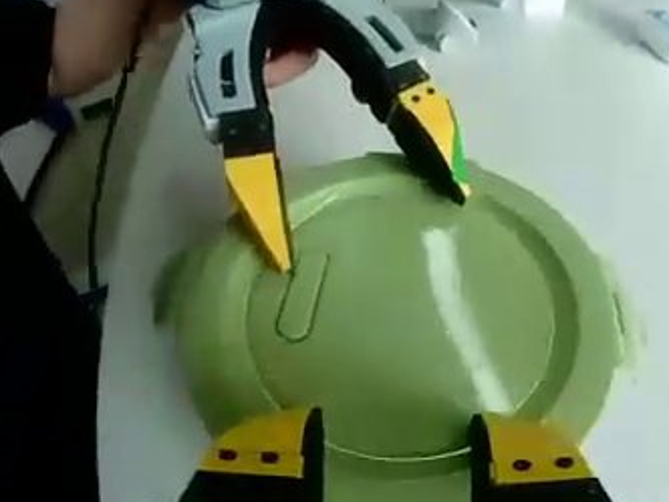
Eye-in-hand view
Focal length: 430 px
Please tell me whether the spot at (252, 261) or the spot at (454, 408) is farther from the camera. spot at (252, 261)
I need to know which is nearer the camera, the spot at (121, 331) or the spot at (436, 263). spot at (436, 263)
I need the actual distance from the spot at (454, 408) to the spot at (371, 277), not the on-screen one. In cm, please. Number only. 6.3
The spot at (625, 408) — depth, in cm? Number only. 17.4
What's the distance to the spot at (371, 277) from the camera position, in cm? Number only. 16.9
